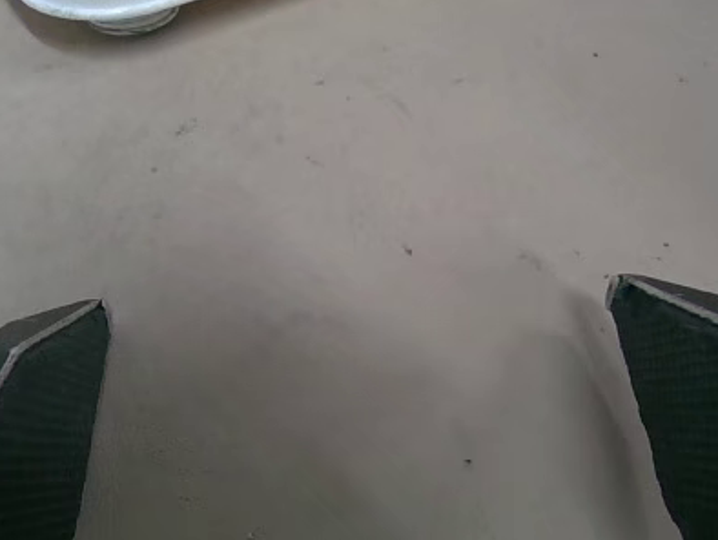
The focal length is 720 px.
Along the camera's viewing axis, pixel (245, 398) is 4 inches out.
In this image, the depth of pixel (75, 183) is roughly 5 inches.
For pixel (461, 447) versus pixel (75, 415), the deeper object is pixel (461, 447).
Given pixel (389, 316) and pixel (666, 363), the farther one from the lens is pixel (389, 316).
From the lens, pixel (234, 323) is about 4 inches away.
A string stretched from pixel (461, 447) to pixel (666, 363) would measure 1 inch.
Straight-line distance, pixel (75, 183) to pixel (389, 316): 2 inches.
